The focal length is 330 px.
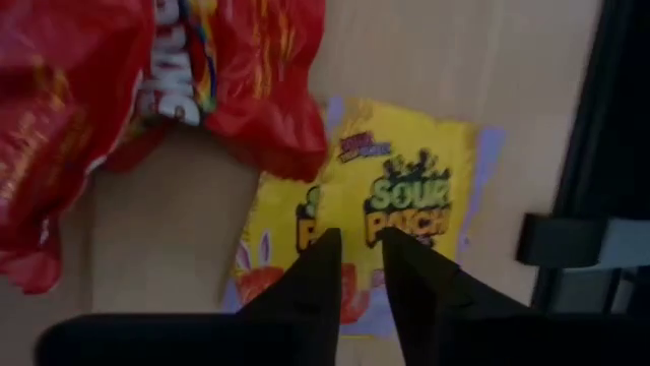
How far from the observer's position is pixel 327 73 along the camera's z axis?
0.113 meters

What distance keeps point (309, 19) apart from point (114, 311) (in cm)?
10.8

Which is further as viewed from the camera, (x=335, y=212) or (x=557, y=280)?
(x=557, y=280)

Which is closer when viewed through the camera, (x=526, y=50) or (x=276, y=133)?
(x=276, y=133)

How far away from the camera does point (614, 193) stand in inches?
6.81

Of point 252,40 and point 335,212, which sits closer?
point 252,40

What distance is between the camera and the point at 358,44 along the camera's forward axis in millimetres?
115

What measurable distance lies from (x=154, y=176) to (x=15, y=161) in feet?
0.110

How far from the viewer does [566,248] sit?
16.2cm

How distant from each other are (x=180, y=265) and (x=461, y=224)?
0.112 metres

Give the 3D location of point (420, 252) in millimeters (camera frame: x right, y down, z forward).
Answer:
(24, 17, 84)

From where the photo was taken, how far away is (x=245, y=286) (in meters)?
0.112

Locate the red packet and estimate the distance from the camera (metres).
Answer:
[152,82], 0.081 metres

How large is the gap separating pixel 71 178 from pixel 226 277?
55mm

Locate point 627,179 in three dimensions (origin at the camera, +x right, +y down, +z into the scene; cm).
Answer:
(16.2, -0.4, 17.6)

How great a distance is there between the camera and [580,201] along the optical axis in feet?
0.542

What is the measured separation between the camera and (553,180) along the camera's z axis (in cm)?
16.2

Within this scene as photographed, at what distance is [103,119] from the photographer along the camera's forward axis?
7.4 cm
